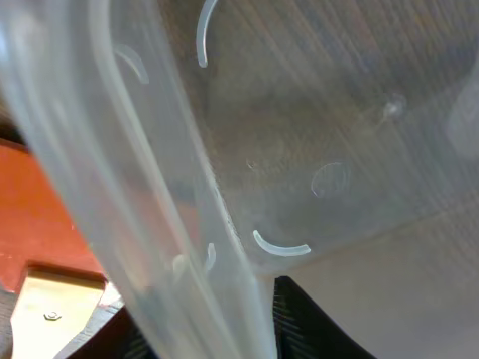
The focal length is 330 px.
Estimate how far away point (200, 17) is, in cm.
11.5
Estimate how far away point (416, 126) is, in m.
0.160
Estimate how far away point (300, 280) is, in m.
0.206
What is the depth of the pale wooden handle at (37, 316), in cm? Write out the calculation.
True size ~ 3.2 cm
Edges: (13, 313), (84, 324)
Size in the image = sqrt((84 - 13)**2 + (324 - 313)**2) = 72 px
Depth = focal length * true size / size in the image = 330 * 3.2 / 72 = 14.7 cm
